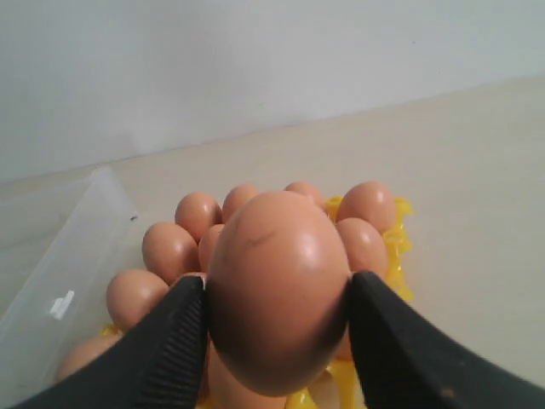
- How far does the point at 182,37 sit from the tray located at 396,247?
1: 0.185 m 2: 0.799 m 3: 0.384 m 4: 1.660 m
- 3
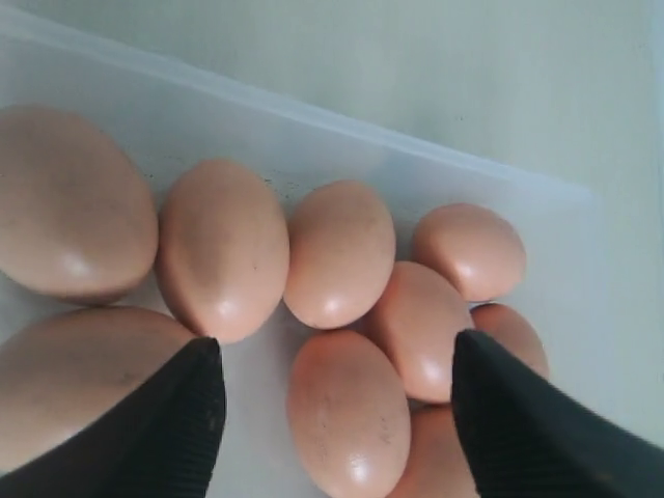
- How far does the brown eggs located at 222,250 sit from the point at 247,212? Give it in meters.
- 0.014 m
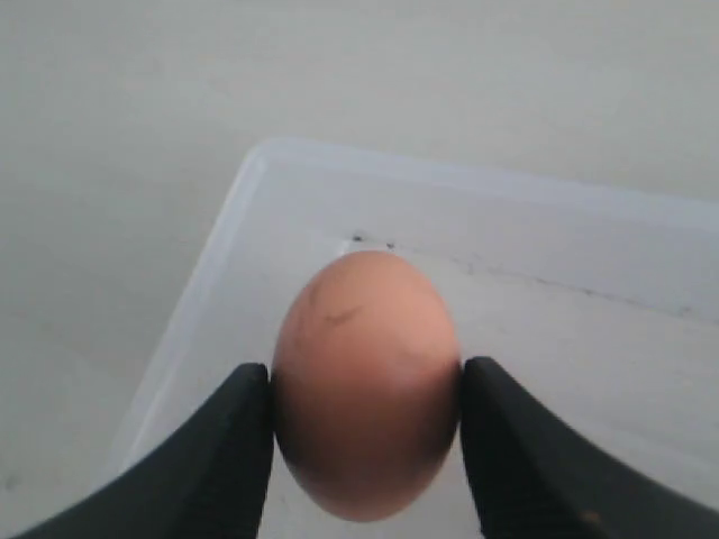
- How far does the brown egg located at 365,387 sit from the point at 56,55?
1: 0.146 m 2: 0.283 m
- 2
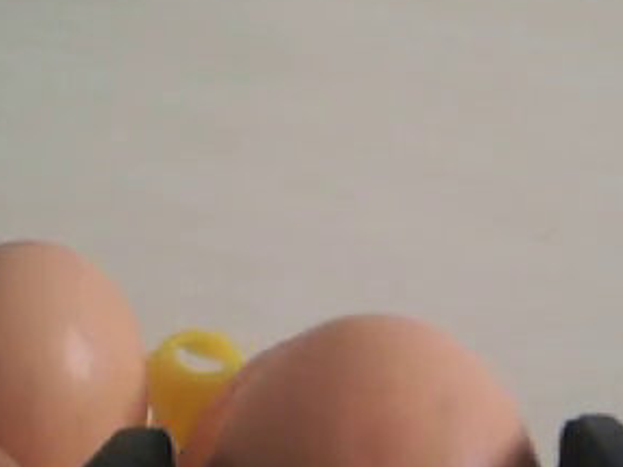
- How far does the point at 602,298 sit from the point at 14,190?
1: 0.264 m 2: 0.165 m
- 2
